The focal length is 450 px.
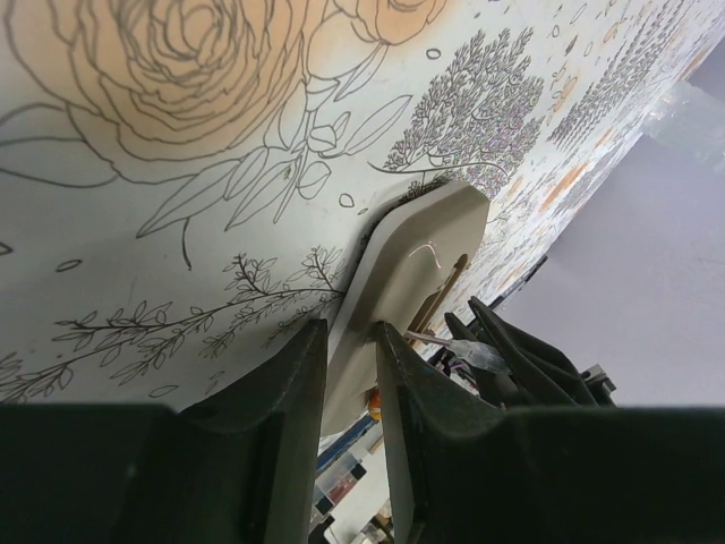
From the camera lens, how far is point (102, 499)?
0.030 meters

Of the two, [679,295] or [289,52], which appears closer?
[289,52]

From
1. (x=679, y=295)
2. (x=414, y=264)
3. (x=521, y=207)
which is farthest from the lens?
(x=679, y=295)

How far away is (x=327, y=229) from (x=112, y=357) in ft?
0.180

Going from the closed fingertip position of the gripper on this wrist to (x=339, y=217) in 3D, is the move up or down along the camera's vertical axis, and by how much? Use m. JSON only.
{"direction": "up", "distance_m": 0.033}

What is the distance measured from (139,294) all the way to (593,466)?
2.75 inches

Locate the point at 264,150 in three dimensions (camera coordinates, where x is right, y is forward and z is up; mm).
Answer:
(-15, 74, 21)

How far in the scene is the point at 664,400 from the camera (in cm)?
76.0

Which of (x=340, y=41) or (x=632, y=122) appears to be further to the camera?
(x=632, y=122)

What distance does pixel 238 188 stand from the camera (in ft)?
0.249

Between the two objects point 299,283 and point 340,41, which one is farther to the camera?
point 299,283

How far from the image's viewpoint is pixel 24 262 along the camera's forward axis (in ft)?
0.182

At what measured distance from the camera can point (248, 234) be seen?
87 millimetres

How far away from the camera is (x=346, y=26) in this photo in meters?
0.069

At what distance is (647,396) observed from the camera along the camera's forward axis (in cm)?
77.7

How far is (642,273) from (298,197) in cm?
79.2

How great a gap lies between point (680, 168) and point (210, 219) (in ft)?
2.522

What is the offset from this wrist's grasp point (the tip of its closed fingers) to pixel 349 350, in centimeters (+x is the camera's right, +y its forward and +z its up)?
(0.0, 0.4, -0.8)

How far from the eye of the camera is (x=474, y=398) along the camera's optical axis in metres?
0.083

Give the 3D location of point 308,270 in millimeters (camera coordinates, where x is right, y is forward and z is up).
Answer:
(-12, 118, 2)

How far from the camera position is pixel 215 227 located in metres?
0.078

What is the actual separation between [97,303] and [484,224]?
0.411 feet

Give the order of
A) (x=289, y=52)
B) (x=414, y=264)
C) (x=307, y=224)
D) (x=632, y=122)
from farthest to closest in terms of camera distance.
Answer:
(x=632, y=122) → (x=414, y=264) → (x=307, y=224) → (x=289, y=52)

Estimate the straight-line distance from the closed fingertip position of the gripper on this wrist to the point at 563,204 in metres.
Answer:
0.406

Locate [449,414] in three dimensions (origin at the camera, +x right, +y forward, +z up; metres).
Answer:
(0.016, 0.073, -0.023)

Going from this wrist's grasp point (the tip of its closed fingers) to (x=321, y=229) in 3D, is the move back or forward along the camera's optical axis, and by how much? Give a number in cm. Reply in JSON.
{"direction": "back", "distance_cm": 4.2}

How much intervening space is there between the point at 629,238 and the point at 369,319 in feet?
2.377
